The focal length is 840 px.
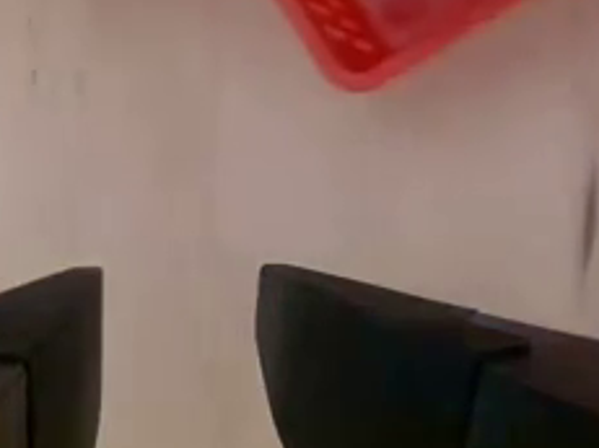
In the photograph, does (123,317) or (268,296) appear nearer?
(268,296)

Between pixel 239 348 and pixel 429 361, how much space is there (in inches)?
7.47

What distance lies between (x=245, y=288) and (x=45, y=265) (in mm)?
69

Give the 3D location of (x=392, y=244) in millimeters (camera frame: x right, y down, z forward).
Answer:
(25, 5, 253)

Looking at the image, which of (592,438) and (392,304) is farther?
(392,304)

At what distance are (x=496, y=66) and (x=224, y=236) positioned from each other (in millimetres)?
92

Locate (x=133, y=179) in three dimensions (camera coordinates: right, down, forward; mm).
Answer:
(-54, -14, 270)

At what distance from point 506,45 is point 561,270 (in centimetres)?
6.4

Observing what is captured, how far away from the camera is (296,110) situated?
0.261m

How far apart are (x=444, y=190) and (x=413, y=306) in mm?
171

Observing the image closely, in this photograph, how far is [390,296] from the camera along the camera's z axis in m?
0.089

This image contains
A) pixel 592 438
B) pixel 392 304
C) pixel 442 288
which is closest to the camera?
pixel 592 438

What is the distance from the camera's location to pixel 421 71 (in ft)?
0.838

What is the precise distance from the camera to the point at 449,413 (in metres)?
0.071

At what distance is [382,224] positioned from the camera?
254 millimetres

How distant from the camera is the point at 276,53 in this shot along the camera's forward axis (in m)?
0.264

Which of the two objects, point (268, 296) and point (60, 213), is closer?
point (268, 296)

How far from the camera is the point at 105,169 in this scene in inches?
10.72

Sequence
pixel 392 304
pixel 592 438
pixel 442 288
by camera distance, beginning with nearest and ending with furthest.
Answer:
pixel 592 438 → pixel 392 304 → pixel 442 288

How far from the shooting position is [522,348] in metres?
0.072

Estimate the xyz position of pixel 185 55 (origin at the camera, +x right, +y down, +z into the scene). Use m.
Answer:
(-0.037, -0.055, 0.270)

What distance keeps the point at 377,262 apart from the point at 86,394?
6.79 inches

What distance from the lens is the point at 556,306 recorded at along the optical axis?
24.4cm
